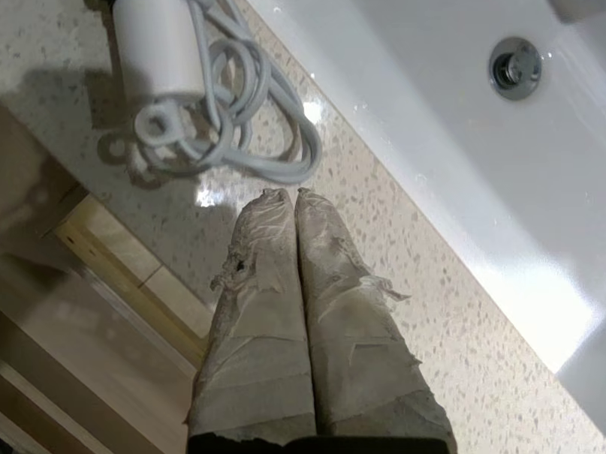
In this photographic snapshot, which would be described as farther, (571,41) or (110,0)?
(571,41)

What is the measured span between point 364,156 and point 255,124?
0.07 m

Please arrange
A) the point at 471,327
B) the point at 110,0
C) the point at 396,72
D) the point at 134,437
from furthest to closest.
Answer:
1. the point at 134,437
2. the point at 396,72
3. the point at 471,327
4. the point at 110,0

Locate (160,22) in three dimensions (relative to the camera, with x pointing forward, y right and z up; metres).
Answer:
(0.205, -0.062, 0.089)

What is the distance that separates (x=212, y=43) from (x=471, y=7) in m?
0.34

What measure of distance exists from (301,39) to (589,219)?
366 millimetres

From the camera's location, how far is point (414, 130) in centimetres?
48.1

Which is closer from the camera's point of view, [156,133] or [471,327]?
[156,133]

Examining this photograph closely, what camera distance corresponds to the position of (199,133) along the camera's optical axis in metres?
0.24

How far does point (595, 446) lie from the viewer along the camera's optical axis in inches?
14.70

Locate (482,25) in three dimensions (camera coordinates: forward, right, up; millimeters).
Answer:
(491, 172, 196)

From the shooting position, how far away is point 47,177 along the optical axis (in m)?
0.72

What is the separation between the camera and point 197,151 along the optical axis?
23.4 cm

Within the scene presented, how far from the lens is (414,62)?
1.560 feet

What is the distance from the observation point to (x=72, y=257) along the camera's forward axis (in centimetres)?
75.0

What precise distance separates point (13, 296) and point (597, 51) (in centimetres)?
83.6

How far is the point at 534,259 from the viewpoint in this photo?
0.53m

